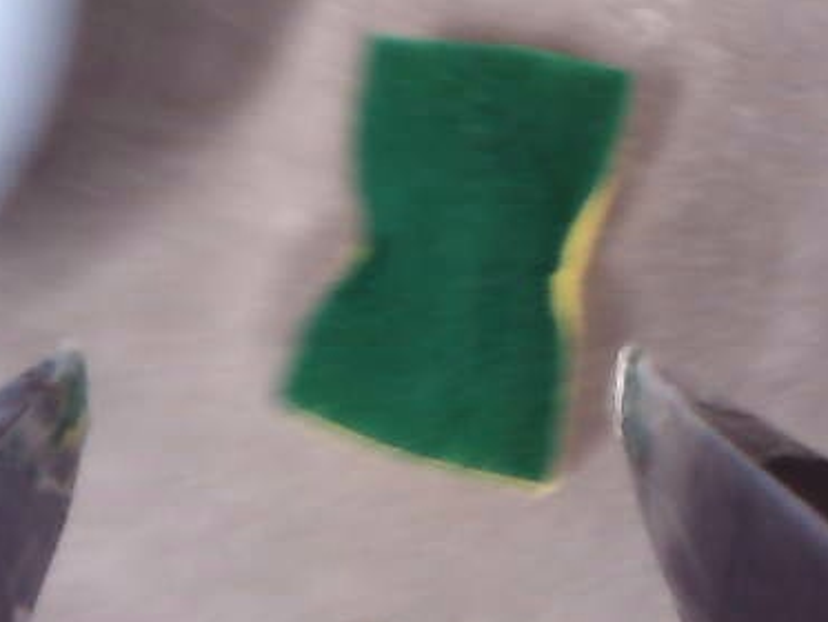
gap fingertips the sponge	11.1cm
